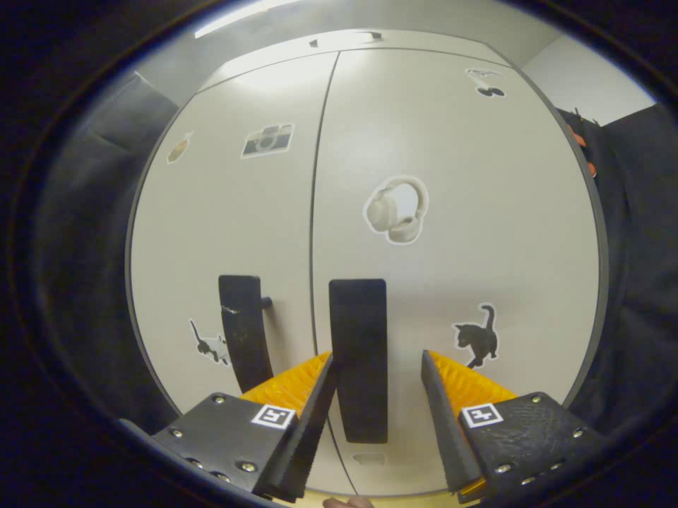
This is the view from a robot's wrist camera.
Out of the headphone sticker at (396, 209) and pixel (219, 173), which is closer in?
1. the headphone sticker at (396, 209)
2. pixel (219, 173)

1

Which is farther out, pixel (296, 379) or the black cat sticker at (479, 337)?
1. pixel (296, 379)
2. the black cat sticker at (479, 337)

2

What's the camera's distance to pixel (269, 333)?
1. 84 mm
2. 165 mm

2

